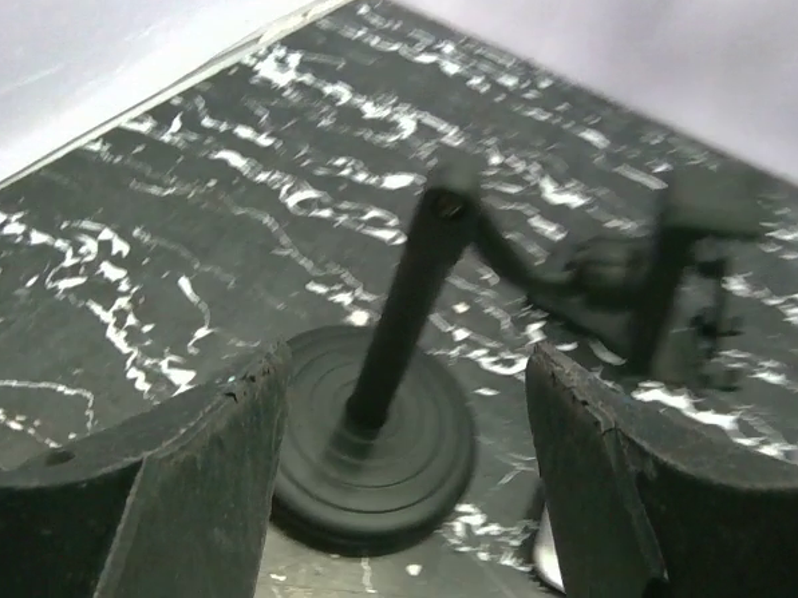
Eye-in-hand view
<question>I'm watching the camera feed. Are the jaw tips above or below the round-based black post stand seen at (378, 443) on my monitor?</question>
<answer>above</answer>
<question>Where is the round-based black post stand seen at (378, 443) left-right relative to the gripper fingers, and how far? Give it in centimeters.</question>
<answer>left by 1.5</answer>
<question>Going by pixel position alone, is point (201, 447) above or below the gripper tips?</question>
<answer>below</answer>
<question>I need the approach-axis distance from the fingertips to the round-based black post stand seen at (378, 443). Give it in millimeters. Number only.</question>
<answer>28</answer>
